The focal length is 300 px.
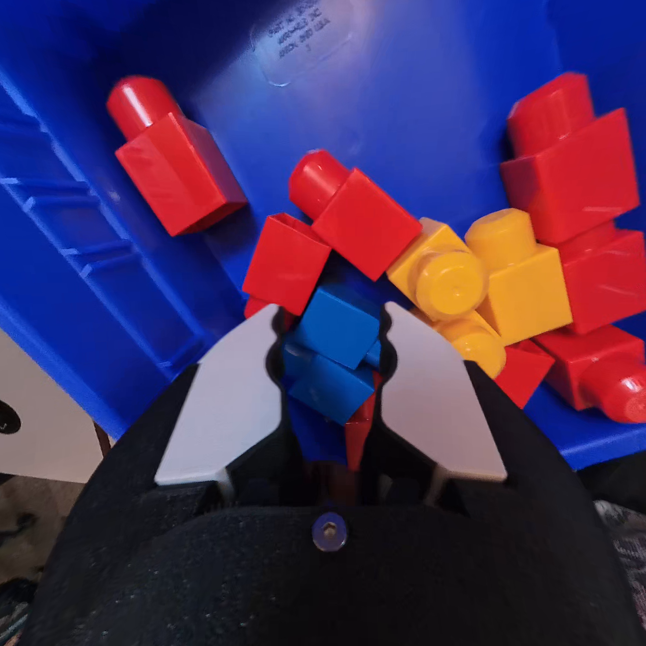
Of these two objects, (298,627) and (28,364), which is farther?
(28,364)

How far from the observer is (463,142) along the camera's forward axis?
138 mm

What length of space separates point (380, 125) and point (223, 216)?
0.086 m

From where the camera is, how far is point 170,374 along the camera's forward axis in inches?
4.38

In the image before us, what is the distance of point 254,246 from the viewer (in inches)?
6.45

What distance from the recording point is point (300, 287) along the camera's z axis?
141 millimetres

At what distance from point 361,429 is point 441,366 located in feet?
0.278

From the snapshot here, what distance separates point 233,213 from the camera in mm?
158

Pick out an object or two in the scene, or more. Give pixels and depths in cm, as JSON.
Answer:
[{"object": "blue bin", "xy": [92, 241], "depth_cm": 10.7}]

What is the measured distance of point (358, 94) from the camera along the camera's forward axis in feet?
0.443

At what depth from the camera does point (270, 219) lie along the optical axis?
0.130m

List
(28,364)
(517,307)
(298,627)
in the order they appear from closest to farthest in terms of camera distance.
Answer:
(298,627) < (517,307) < (28,364)

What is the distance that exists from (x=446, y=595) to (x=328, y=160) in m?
0.138

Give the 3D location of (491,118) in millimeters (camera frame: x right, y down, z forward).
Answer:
(77, -94, 134)

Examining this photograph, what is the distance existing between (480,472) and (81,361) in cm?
10.8

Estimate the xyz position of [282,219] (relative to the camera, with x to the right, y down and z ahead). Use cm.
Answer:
(-1.8, -4.7, 13.3)

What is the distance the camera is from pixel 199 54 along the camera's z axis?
135 millimetres

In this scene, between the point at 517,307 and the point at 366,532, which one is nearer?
the point at 366,532
